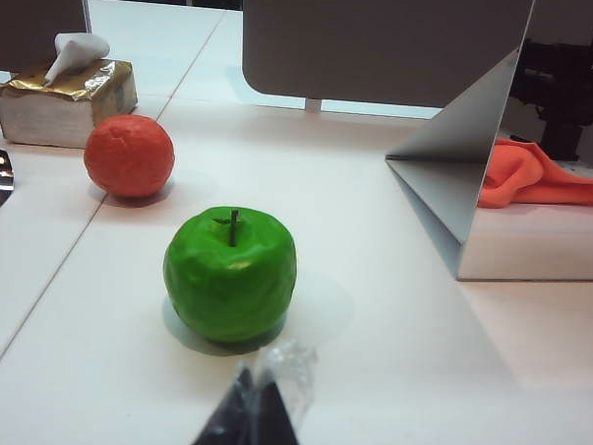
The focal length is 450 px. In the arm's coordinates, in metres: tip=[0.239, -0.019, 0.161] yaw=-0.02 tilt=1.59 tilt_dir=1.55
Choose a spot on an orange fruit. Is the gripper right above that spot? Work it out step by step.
Orange fruit: at (129, 156)
Going straight down, the gripper lands: below the image
Offset right in the image ≈ -0.126 m
Offset up in the image ≈ 0.274 m
Image right, in the arm's axes = (cos(yaw), sin(yaw)) = (cos(-0.02), sin(-0.02)) = (1.000, -0.020)
Image up, in the arm's axes = (-sin(yaw), cos(yaw)) = (0.020, 1.000)
Move = offset right × image right + offset up × image up = -0.126 × (1.000, -0.020) + 0.274 × (0.020, 1.000) = (-0.121, 0.277) m
Target = tip + move = (0.239, -0.019) + (-0.121, 0.277) = (0.118, 0.258) m
Distance to move = √((-0.121)² + 0.277²) = 0.302 m
Lined up (within 0.02 m)? 0.302 ≥ 0.02, so no
